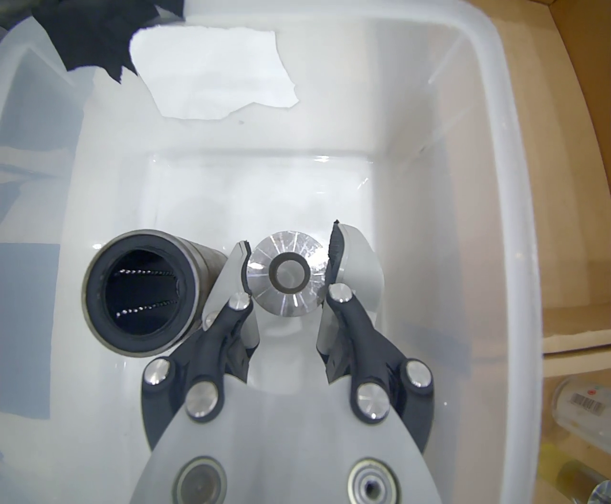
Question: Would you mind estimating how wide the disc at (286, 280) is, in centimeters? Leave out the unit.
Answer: 3.8

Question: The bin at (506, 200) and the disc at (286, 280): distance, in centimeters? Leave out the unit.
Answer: 8.9

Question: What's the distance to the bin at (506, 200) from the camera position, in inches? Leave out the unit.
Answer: 2.7

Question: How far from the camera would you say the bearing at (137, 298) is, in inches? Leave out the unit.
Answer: 4.1

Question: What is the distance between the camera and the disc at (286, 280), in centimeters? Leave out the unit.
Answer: 11.1

